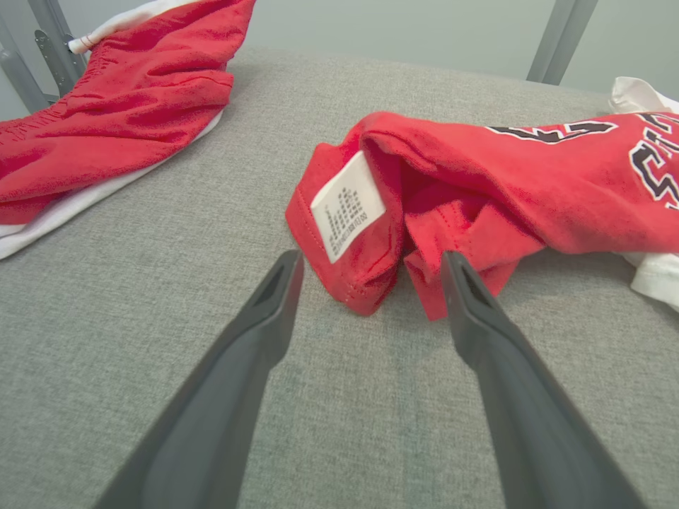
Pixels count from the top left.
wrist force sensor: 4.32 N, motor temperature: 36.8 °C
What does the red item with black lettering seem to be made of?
It seems to be made of soft fabric.

In this picture, how far from the camera is the spot at pixel (141, 178)? No need to be exact.
roughly 0.21 m

How far is the spot at pixel (635, 379) from where the picture was taken? No need to be exact.
roughly 0.14 m

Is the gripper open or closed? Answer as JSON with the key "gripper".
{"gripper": "open"}

Which is the closer of the two, the spot at pixel (394, 73) or the spot at pixel (487, 335)?
the spot at pixel (487, 335)

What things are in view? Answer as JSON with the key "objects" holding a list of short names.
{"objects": ["red garment with black lettering", "red and white garment", "white label", "grey surface", "grey gripper fingers", "grey metal posts"]}

Which has the lower depth value, the spot at pixel (593, 87) or the jersey at (544, 184)?
the jersey at (544, 184)

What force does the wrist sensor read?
4.32 N

